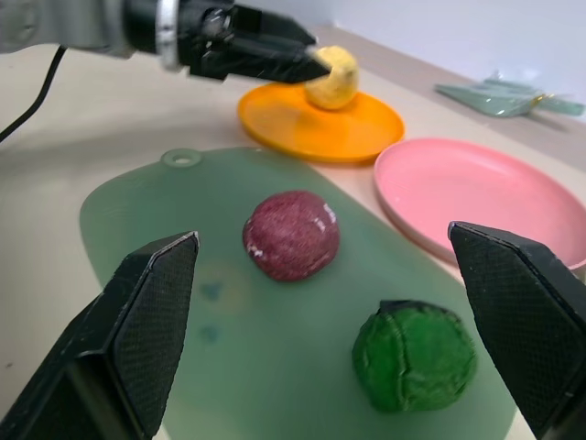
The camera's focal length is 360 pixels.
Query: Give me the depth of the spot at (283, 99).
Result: Its depth is about 476mm.
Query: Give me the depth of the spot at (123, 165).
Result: Its depth is about 329mm.
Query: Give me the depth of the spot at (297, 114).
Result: Its depth is about 452mm.
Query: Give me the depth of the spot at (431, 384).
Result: Its depth is about 159mm.
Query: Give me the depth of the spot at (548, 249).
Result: Its depth is about 74mm.
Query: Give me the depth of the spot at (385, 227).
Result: Its depth is about 302mm.
